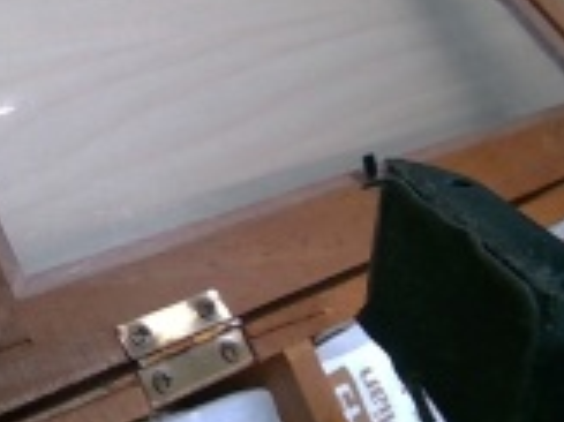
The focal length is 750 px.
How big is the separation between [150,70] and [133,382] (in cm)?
12.0

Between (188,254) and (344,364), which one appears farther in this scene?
(344,364)

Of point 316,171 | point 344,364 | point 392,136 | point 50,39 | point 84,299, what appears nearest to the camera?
point 84,299

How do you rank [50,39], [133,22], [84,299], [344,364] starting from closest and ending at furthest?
[84,299] → [344,364] → [50,39] → [133,22]

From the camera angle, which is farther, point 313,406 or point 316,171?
point 316,171

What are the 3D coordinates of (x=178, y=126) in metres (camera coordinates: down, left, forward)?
(-0.025, 0.031, 0.224)

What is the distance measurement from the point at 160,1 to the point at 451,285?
18.0 centimetres

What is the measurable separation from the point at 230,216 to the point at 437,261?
0.276ft

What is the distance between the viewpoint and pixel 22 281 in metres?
0.133

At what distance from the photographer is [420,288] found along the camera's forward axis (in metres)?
0.091

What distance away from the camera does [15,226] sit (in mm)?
179

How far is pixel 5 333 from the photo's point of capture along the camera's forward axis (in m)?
0.124

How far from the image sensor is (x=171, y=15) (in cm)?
24.0

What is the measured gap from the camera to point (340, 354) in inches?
7.04

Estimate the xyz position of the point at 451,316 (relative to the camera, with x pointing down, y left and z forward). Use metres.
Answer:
(0.011, -0.017, 0.086)

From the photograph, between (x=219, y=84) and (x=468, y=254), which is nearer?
(x=468, y=254)

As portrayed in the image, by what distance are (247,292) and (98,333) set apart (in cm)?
3.4

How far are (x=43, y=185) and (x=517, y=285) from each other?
0.462 feet

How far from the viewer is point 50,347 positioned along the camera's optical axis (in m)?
0.127

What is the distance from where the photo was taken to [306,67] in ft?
0.875

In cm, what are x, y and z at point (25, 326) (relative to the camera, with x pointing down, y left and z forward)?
(2.1, 4.4, 12.6)

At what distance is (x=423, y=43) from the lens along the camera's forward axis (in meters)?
0.310

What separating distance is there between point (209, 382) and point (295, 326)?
0.023 metres
